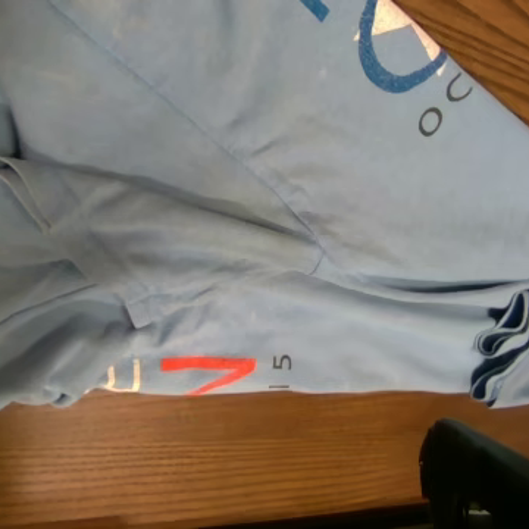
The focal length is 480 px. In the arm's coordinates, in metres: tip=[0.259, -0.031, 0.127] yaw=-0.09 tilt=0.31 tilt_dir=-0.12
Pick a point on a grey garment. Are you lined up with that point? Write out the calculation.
Grey garment: at (78, 196)
Spot straight below the gripper: (109, 222)
Gap right in the image ≈ -0.011 m
Gap up in the image ≈ 0.013 m
Image right, in the arm's axes = (cos(yaw), sin(yaw)) = (cos(-0.09), sin(-0.09)) = (0.996, -0.090)
Image up, in the arm's axes = (-sin(yaw), cos(yaw)) = (0.090, 0.996)
Move = gap right × image right + gap up × image up = -0.011 × (0.996, -0.090) + 0.013 × (0.090, 0.996) = (-0.010, 0.014) m
Target = tip + move = (0.259, -0.031) + (-0.010, 0.014) = (0.249, -0.017) m
Distance to move = √((-0.010)² + 0.014²) = 0.017 m
Lined up (within 0.02 m)? 0.017 < 0.02, so yes
